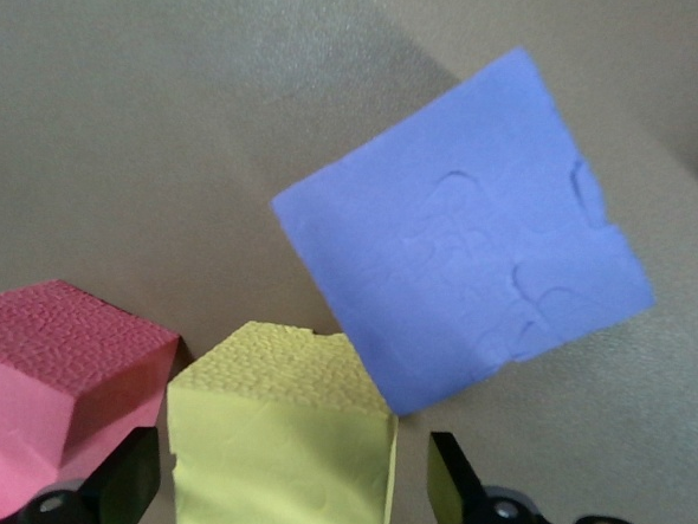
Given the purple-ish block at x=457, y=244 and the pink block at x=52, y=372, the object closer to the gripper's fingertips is the pink block.
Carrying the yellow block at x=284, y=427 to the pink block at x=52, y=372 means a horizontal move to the left in the frame.
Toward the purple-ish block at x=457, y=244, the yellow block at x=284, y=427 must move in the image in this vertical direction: up.
